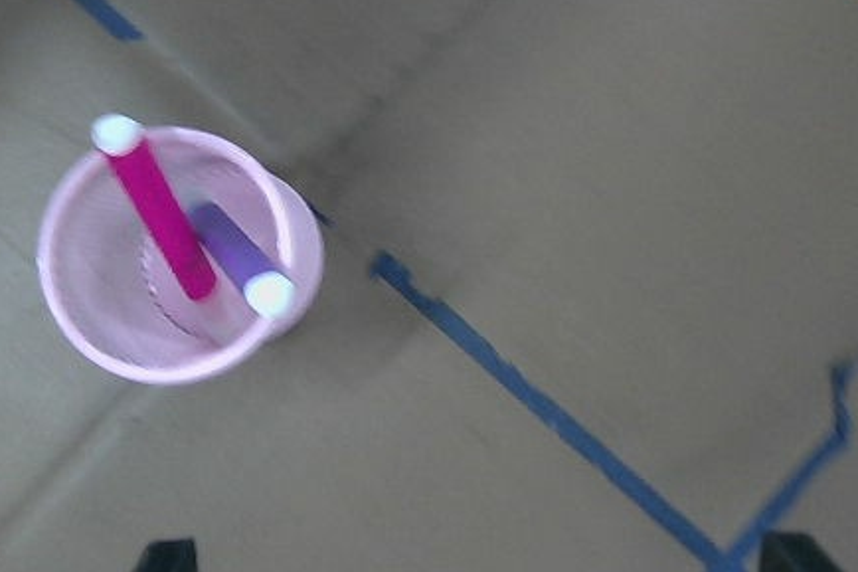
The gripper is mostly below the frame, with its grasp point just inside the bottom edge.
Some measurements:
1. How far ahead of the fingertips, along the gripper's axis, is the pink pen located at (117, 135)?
Looks like 15.6 cm.
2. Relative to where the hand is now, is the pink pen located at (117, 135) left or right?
The answer is left.
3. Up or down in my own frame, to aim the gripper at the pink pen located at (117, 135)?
It's up.
